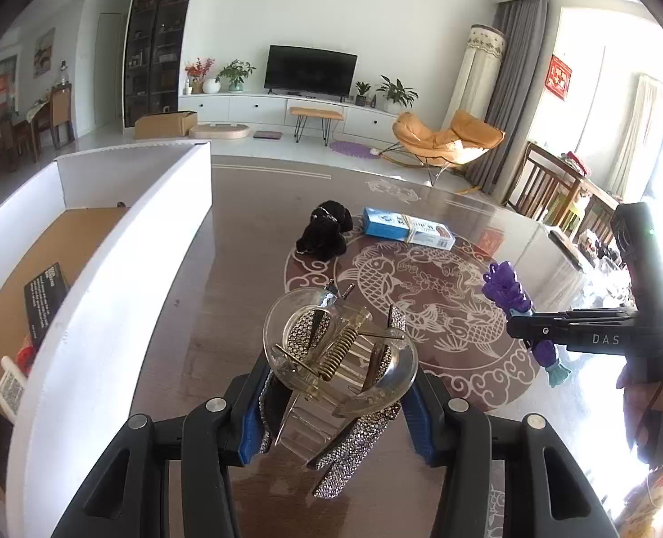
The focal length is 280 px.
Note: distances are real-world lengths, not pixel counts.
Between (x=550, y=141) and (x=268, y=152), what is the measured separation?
2737 mm

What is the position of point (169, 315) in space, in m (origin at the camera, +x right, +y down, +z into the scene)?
(-0.154, 0.043, 0.228)

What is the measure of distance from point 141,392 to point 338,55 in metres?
3.03

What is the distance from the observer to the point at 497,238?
18.71 inches

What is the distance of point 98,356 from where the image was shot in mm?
124

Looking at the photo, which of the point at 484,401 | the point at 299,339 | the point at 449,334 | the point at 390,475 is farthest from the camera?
the point at 449,334

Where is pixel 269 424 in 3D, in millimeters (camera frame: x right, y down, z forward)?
(-21, 52, 80)

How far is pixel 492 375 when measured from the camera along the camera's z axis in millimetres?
231

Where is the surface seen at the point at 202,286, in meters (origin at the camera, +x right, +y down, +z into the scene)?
(-0.133, 0.017, 0.263)

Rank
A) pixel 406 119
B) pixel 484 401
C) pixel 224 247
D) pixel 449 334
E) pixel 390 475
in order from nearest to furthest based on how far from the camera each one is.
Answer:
pixel 390 475 < pixel 484 401 < pixel 449 334 < pixel 224 247 < pixel 406 119

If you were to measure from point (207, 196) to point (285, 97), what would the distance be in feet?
8.39

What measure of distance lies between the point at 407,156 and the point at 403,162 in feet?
0.33

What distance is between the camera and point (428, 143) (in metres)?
1.88

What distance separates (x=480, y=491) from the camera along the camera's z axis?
0.04 metres

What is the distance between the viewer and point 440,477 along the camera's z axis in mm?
150

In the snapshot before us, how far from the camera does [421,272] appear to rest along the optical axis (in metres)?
0.34

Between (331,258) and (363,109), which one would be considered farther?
(363,109)

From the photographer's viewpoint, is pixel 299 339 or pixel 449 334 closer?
pixel 299 339

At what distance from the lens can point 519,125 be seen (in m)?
2.01

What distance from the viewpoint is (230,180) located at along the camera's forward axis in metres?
0.45

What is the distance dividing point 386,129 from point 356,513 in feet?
9.91

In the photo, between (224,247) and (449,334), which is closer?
(449,334)

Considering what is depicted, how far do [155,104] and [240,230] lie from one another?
3.21m
